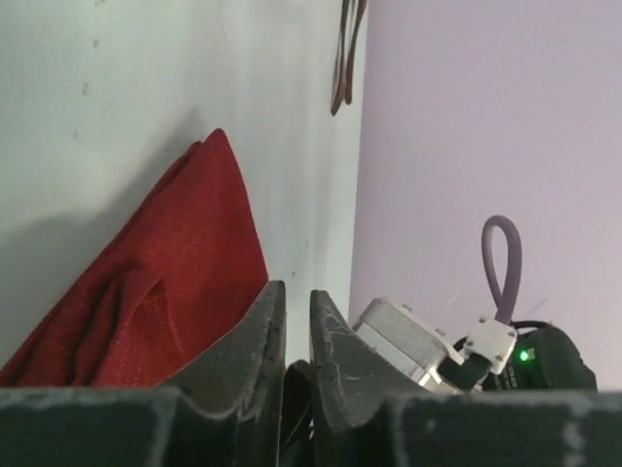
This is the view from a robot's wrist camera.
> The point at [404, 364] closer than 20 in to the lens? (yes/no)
yes
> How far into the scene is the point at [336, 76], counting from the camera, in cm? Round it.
The point at [336, 76] sits about 54 cm away.
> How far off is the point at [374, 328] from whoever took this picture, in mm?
Looks like 229 mm.
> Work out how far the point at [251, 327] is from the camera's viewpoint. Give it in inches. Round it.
The point at [251, 327] sits about 4 in away.
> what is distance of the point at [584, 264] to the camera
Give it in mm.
Estimated at 764 mm.
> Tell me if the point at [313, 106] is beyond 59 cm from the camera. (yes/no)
no
